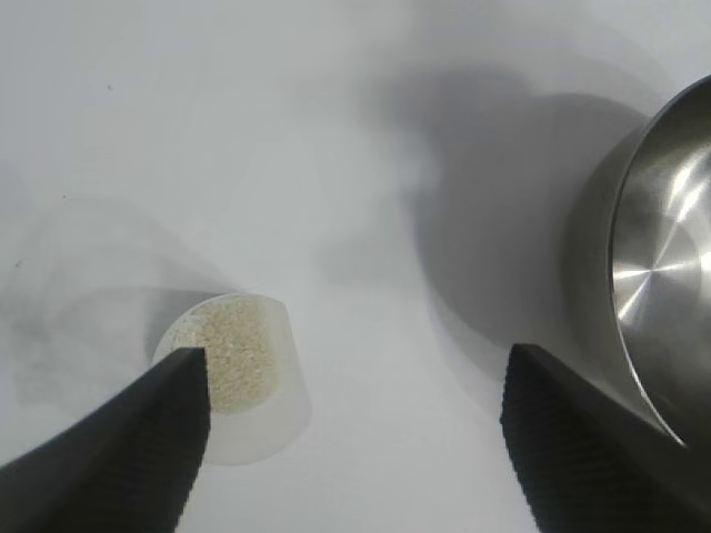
When pixel (x=647, y=509) and pixel (x=394, y=449) are compared by camera distance, the farther is pixel (x=394, y=449).
From the viewpoint of this photo, pixel (x=693, y=140) is 36 centimetres away.
Pixel (x=417, y=406) appears at a camera distance of 35 centimetres.
The estimated distance from pixel (x=654, y=251) to pixel (x=133, y=504) is 36 centimetres.
